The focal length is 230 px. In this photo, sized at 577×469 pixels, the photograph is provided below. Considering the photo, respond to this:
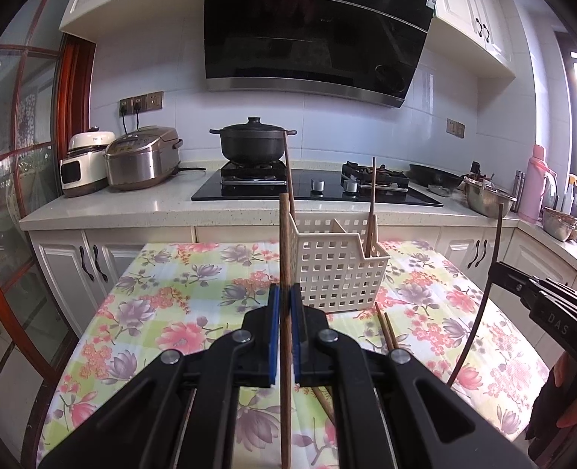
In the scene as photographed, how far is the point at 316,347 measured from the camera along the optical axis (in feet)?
0.245

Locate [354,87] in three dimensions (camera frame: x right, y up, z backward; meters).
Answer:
(0.288, 0.640, -0.836)

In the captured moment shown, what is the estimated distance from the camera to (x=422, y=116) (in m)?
1.018

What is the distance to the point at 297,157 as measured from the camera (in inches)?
41.77

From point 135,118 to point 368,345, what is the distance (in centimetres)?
125.6

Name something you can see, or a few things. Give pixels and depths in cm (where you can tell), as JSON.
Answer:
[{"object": "black lidded pot", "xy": [253, 142], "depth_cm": 66.3}, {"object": "worktop", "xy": [196, 287], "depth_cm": 40.0}, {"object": "pale kitchen counter", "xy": [135, 208], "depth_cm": 51.0}, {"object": "brown wooden chopstick", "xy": [285, 250]}, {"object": "white slotted plastic basket", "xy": [339, 272], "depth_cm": 32.1}]

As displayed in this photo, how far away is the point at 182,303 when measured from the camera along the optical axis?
35.7 cm

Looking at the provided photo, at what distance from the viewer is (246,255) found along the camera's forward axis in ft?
1.691

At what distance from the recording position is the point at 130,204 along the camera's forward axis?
21.15 inches

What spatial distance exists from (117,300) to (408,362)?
45.9 cm

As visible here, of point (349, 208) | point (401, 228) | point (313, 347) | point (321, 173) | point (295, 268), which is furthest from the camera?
point (321, 173)

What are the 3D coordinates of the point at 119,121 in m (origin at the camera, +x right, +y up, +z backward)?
(-0.852, 0.574, -0.837)

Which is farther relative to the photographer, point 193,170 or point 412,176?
point 412,176

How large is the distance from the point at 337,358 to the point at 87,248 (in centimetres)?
77.6

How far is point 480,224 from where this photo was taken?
0.634m

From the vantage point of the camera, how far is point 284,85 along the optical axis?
0.824 meters

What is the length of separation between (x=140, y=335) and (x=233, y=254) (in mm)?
281

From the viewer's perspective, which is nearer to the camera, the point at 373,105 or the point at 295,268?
the point at 295,268
